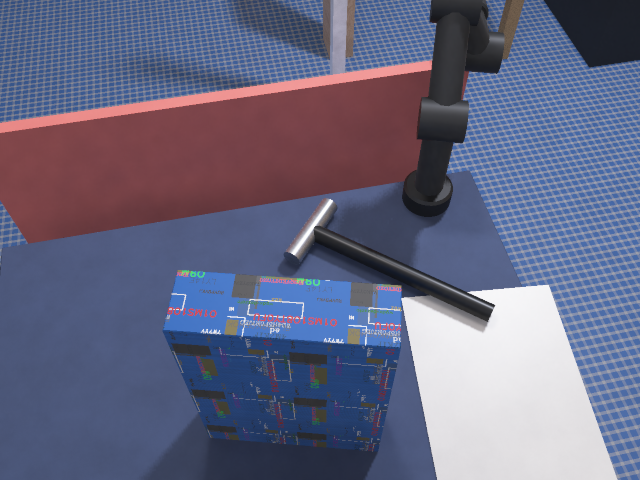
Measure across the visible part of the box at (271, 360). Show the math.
True size ~ 20.1 cm
Edges: (172, 353), (395, 369)
Apparent size = sqrt((395 - 172)**2 + (369 - 353)**2) = 224 px
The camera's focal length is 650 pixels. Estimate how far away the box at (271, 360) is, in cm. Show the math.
Distance from the camera = focal length * true size / apparent size = 650 * 20.1 / 224 = 58.3 cm
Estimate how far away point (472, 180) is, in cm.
101.2
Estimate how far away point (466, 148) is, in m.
2.287
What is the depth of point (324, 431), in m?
0.727
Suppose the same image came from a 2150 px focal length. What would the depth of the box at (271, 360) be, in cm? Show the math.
Distance from the camera = focal length * true size / apparent size = 2150 * 20.1 / 224 = 192.9 cm
